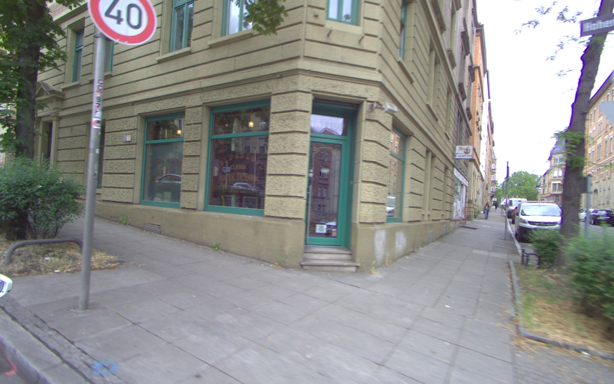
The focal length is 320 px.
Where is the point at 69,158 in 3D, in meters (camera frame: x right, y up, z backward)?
(-7.80, 1.33, -10.29)

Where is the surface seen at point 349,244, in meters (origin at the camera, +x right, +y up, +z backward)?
(0.83, -0.87, -6.46)

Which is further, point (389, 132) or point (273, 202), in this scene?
point (389, 132)

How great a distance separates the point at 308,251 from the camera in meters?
5.96

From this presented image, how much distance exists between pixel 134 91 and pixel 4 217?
561 cm

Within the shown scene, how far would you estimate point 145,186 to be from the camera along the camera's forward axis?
8.57 metres

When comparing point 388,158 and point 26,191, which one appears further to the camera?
point 388,158

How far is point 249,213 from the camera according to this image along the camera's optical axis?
645cm

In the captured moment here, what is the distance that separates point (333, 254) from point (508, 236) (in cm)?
1488

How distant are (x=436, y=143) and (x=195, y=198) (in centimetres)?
830

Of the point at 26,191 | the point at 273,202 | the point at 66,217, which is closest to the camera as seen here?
the point at 26,191

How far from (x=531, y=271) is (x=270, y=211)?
606cm

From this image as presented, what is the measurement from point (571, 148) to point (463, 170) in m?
14.0

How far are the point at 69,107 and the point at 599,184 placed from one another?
64.8 meters

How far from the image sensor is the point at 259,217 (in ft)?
20.4

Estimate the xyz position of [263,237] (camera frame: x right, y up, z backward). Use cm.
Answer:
(-85, -67, -595)

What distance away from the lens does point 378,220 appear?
632 cm

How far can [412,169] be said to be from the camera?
860 cm

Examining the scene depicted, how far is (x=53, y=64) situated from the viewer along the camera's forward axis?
5083 millimetres

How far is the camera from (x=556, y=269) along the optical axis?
662 cm

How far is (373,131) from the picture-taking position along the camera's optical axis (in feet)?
19.8

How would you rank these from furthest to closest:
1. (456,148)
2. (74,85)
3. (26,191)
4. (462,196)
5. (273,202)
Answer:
(462,196) > (456,148) > (74,85) > (273,202) > (26,191)

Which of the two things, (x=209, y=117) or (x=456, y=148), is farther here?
(x=456, y=148)
